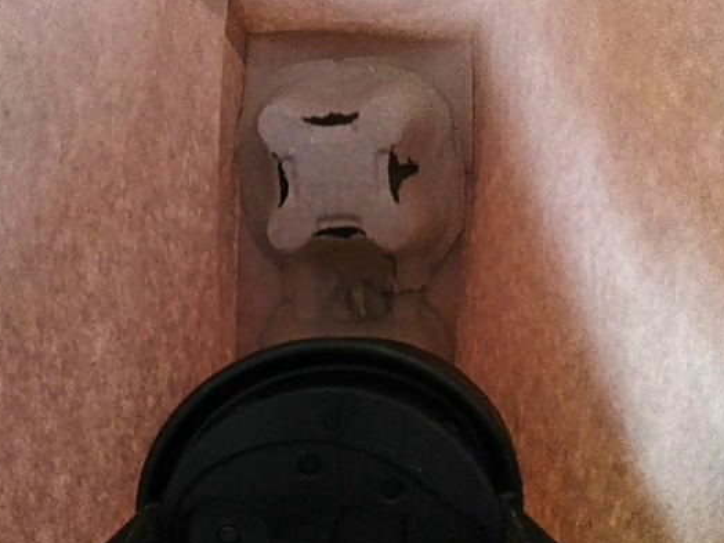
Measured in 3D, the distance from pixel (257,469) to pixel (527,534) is 5.2 centimetres.
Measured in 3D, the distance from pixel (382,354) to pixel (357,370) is 0.6 centimetres.
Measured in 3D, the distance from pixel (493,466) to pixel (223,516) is 5.4 centimetres.
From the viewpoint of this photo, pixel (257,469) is 7.9 centimetres away.
